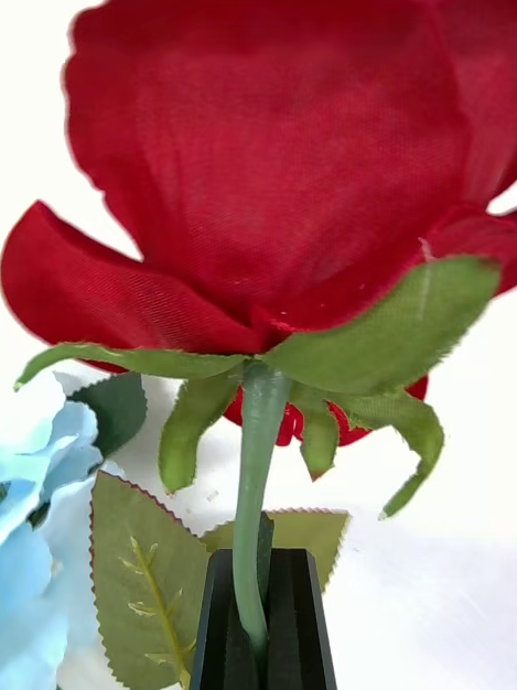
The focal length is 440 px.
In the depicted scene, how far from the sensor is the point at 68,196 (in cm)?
18.4

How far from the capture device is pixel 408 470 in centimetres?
17.9

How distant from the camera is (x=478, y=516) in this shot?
0.176 m

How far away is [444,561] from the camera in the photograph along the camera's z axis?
7.09 inches

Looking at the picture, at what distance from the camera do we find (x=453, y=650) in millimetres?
184

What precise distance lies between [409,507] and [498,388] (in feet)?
0.198

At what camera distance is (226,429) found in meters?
0.187

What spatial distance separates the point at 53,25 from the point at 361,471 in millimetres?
225

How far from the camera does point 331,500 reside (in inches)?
7.24

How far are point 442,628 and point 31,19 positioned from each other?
0.310m

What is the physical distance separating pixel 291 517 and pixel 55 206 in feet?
0.553

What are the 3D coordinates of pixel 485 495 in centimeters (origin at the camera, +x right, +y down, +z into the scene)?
(9.2, 6.1, 17.5)

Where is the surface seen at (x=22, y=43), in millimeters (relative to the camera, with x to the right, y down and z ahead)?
(-99, -127, 179)

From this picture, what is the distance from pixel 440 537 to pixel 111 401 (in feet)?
0.496

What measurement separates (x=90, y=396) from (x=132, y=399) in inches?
0.78

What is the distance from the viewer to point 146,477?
7.65 inches

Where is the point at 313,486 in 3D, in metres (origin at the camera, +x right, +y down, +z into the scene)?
(0.023, 0.060, 0.184)

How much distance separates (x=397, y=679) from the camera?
0.619 ft
